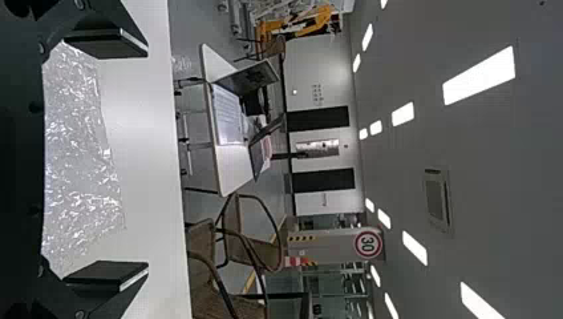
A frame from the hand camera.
Of the pair the bubble wrap at (79,160) and point (225,130), the one farther out is point (225,130).
Of the pair point (319,290) and point (537,126), the one farther out is point (319,290).
Of the pair point (219,134) and point (141,148), the one farther out is point (219,134).
Of the pair point (404,79) and point (229,233), the one farther out is point (404,79).
Between the bubble wrap at (79,160) and point (141,148), the distance is 20 centimetres.
